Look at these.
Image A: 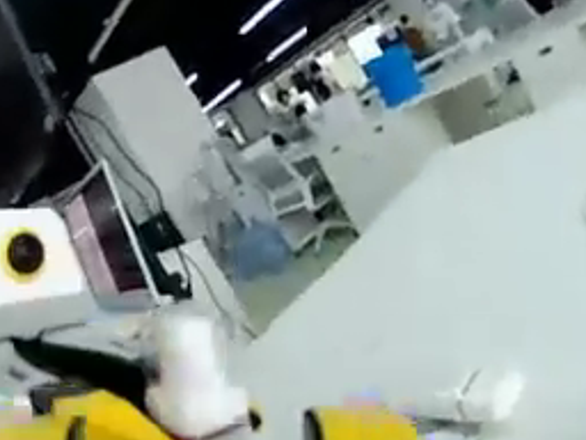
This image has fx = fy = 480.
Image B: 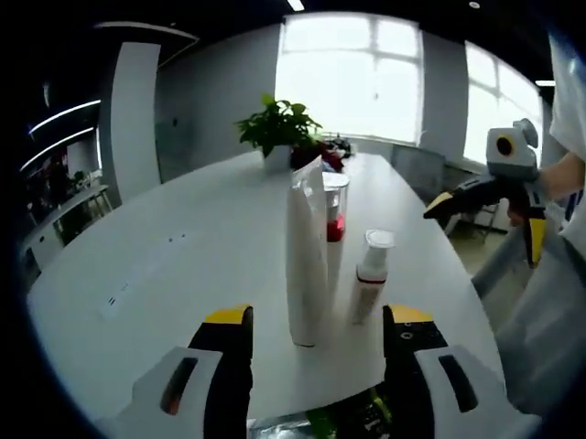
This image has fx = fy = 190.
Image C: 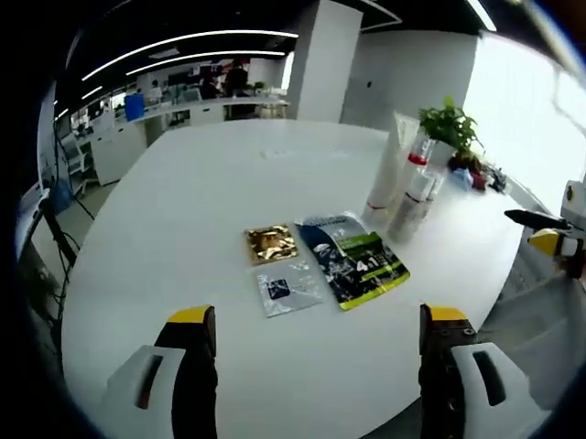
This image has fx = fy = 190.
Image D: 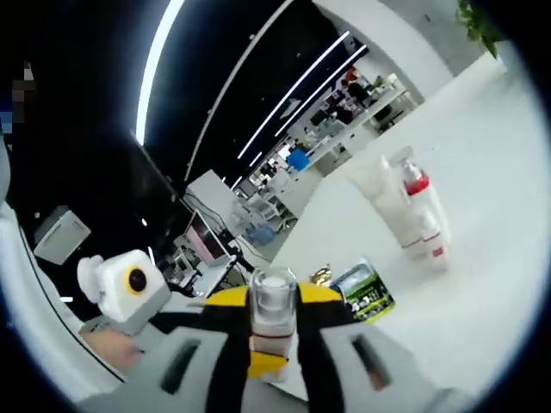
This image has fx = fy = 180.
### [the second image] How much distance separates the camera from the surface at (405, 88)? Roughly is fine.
5 ft

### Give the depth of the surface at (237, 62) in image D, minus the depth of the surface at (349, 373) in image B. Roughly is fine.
6 ft

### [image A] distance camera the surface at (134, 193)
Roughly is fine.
16 ft

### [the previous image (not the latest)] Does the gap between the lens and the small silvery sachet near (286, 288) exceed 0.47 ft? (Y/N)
Y

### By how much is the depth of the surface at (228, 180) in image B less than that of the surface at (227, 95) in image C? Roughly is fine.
7 ft

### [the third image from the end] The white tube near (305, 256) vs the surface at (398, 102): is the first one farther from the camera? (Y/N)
N

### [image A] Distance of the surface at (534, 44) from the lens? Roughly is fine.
7 ft

